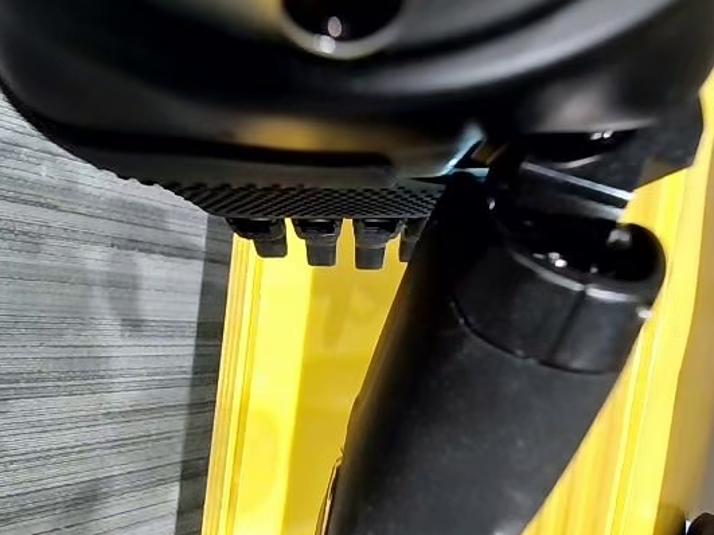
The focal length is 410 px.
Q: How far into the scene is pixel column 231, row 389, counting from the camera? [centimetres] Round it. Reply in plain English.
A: It's 47 centimeters away.
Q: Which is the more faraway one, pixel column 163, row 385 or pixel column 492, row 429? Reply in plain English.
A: Pixel column 163, row 385, it's more distant.
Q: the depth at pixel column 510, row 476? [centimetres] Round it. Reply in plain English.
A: It's about 6 centimeters away.
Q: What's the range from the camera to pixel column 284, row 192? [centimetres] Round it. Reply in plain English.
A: 9 centimeters, roughly.
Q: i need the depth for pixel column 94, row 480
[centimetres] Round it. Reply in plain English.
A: Somewhere near 57 centimeters.
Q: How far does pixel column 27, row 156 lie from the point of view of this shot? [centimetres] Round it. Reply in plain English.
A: Depth: 50 centimeters.
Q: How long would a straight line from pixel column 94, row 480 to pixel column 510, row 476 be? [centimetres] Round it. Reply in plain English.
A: I get 70 centimeters.
